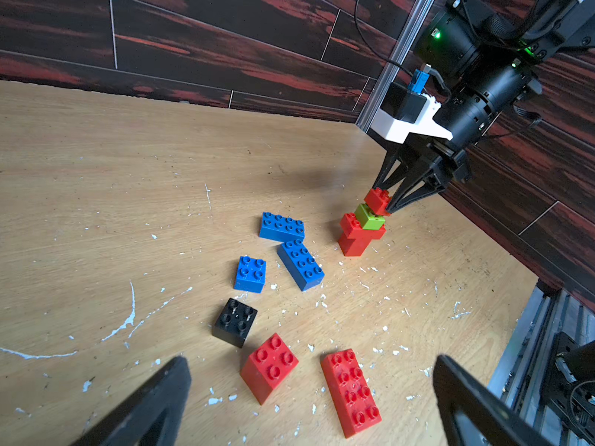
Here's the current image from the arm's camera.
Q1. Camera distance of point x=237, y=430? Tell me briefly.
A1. 199 mm, roughly.

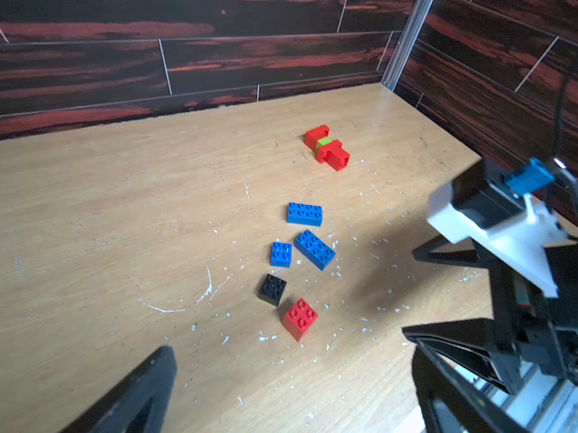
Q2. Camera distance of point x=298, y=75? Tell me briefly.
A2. 695 mm, roughly.

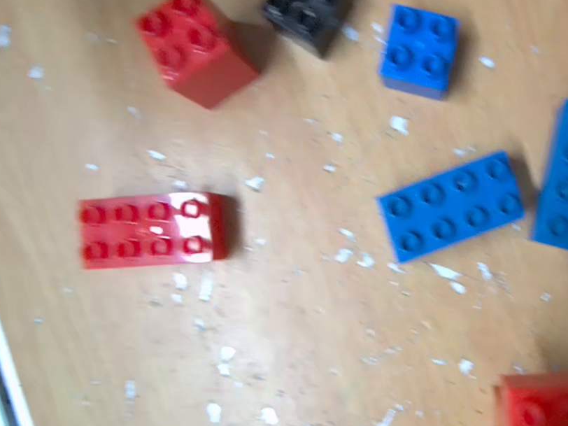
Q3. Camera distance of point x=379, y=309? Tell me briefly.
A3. 233 mm, roughly.

